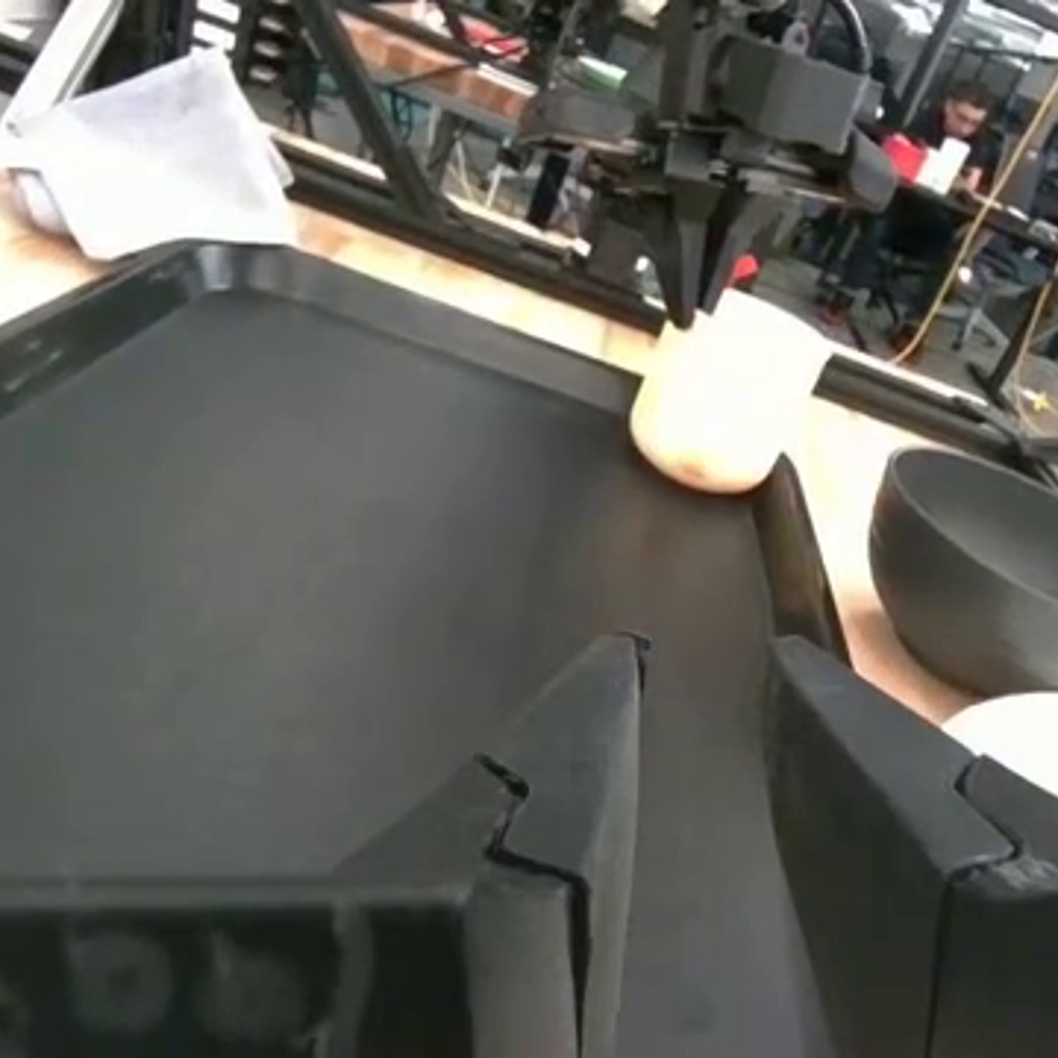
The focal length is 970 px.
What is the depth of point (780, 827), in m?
0.097
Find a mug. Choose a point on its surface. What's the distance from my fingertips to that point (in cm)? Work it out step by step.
Where the fingertips would meet: at (715, 690), depth ~ 10.9 cm
Mug: at (721, 398), depth ~ 49.2 cm
Forward = object depth - fingertip depth = 49.2 - 10.9 = 38.3 cm
Right of the fingertips ~ 4.0 cm
Down from the fingertips ~ -8.4 cm
Straight-line distance = sqrt(forward**2 + right**2 + down**2) = sqrt(38.3**2 + 4.0**2 + (-8.4)**2) = 39.4 cm
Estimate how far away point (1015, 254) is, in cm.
455.0
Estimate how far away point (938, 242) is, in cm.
450.0
